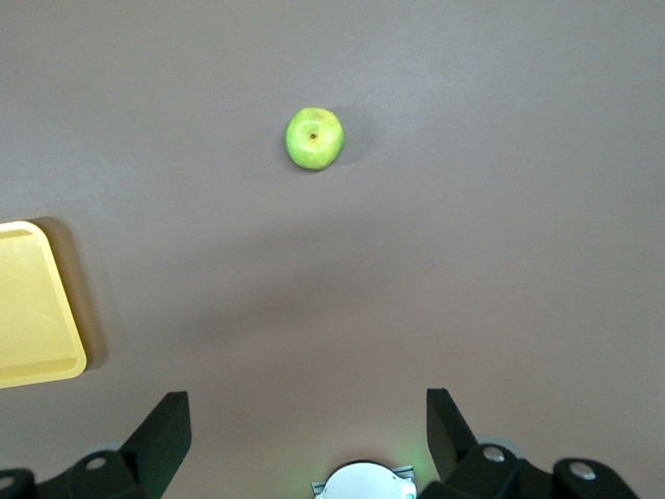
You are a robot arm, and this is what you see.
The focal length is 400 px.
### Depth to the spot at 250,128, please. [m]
0.586 metres

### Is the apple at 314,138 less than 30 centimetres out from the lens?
nope

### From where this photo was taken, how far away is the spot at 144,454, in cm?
11.5 centimetres

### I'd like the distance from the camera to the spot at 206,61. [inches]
22.2 inches

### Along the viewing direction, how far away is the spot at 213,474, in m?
0.734 metres

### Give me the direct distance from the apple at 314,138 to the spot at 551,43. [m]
0.356 metres

